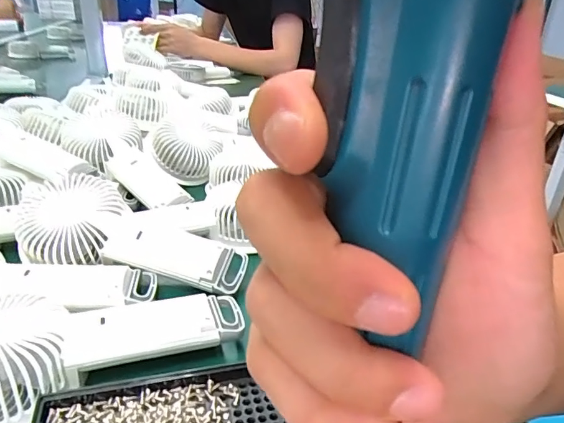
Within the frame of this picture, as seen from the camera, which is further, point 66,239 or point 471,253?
point 66,239

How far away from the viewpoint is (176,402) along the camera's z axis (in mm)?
234

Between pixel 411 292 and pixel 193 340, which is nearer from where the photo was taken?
pixel 411 292

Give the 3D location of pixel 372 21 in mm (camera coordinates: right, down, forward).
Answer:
(19, -39, 91)

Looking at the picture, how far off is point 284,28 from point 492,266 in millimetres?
1101

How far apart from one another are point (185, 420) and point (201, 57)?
1.035 meters

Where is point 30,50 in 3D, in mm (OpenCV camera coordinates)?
(-695, -446, 1214)

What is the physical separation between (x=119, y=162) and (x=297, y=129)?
0.397 metres

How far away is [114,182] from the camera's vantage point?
1.492 feet

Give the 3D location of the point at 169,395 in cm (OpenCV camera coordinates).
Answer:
(-6.1, 10.0, 23.9)

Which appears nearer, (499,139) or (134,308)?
(499,139)

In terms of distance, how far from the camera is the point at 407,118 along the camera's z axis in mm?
94

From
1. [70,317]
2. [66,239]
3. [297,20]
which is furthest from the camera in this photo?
[297,20]

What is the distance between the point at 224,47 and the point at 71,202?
34.17 inches

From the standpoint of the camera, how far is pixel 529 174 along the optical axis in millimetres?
108

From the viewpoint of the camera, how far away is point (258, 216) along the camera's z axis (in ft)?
0.352

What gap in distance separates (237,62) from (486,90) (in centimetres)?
111.1

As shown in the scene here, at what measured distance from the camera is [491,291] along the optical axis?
11.0 cm

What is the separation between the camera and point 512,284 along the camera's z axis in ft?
0.357

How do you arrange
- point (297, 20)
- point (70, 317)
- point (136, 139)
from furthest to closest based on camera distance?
point (297, 20) → point (136, 139) → point (70, 317)

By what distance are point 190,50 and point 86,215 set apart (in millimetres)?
856

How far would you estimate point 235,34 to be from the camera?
1543 mm

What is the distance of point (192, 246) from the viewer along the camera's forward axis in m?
0.347
